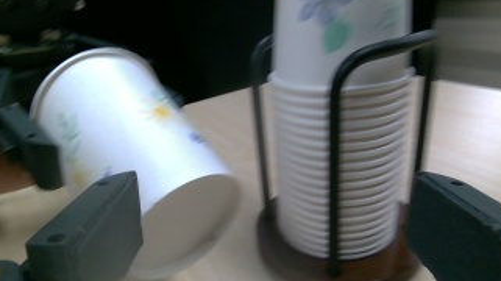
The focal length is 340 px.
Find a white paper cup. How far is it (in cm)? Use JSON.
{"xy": [106, 111], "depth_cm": 13.0}
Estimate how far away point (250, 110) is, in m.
0.483
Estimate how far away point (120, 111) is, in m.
0.130
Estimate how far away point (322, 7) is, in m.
0.149
